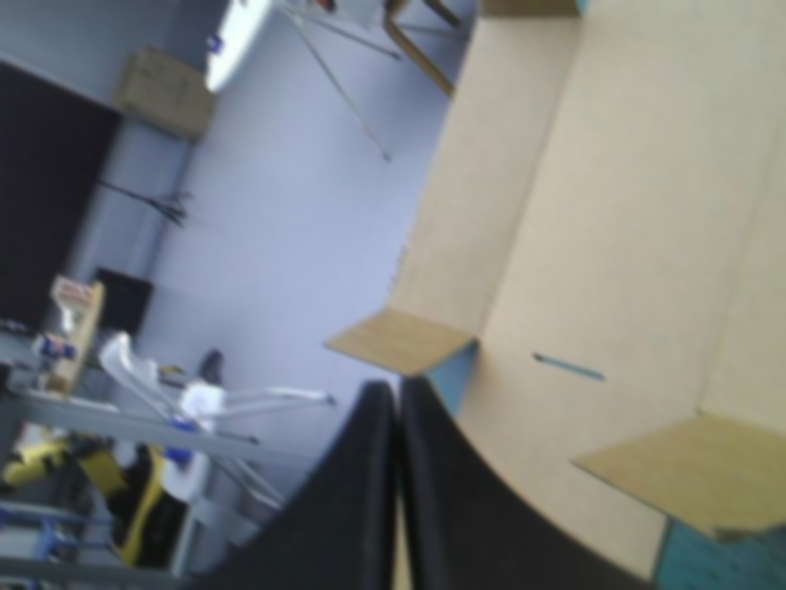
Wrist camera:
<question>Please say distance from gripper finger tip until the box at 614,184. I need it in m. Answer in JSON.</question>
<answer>{"estimate_m": 0.351}</answer>
